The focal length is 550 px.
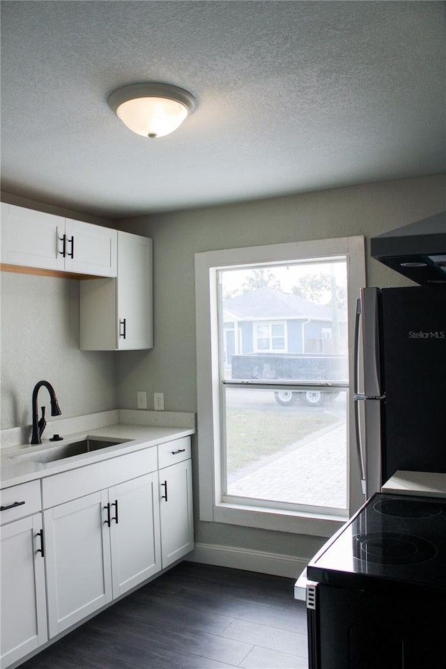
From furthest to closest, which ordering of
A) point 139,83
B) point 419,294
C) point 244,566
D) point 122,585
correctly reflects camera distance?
point 244,566
point 122,585
point 419,294
point 139,83

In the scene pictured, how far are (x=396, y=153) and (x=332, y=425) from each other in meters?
1.62

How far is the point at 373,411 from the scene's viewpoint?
2.54m

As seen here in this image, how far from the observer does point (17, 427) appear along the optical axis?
3191 millimetres

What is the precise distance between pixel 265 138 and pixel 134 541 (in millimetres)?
2280

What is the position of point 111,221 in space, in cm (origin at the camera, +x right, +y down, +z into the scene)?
(-83, -84, 408)

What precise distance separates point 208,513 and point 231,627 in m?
0.94

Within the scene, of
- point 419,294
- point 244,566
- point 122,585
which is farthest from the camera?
point 244,566

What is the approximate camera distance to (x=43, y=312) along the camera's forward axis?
344cm

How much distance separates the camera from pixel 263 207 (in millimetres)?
3539

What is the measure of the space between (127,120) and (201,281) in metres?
1.75

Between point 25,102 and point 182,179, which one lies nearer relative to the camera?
point 25,102

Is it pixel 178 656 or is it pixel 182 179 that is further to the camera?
pixel 182 179

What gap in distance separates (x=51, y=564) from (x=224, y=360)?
169cm

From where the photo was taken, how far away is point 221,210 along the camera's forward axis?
3.68 meters

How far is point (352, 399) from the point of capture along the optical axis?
128 inches

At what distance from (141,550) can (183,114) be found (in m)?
2.40

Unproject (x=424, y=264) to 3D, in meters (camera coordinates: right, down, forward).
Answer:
(0.72, -0.25, 1.95)

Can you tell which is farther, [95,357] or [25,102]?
[95,357]

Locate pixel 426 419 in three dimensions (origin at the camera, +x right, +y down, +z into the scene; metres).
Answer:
(0.88, 0.37, 2.37)

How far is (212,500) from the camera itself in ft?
12.1

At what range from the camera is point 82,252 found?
330cm

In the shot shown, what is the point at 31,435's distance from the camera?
325 cm
